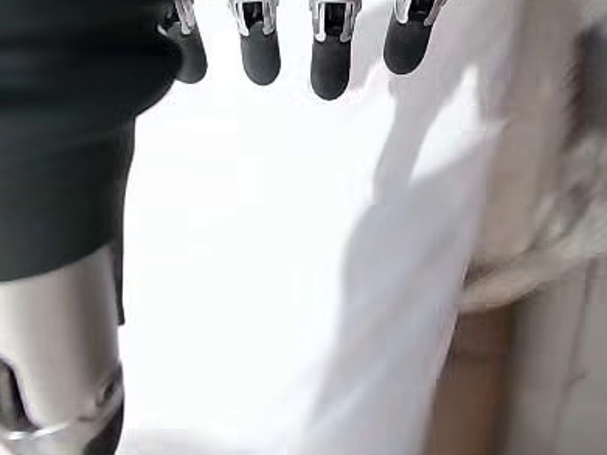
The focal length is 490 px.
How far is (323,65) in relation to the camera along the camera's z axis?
179 millimetres

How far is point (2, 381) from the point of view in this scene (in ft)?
0.22

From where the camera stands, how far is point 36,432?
0.238 feet

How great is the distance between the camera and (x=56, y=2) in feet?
0.15

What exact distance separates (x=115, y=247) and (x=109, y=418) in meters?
0.03

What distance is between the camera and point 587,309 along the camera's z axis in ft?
2.23

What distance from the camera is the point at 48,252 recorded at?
0.196 feet

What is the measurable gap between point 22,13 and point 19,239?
0.03 meters

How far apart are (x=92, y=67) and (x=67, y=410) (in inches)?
2.04

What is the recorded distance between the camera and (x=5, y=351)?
65 mm

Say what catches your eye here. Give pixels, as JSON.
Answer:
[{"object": "duvet", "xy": [303, 275]}]

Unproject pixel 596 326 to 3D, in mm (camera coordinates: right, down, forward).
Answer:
(383, 129, 687)

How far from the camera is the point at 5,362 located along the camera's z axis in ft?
0.22

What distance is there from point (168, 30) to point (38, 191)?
10.8 centimetres

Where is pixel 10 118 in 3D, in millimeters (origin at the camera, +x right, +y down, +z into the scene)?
(-30, -11, 48)
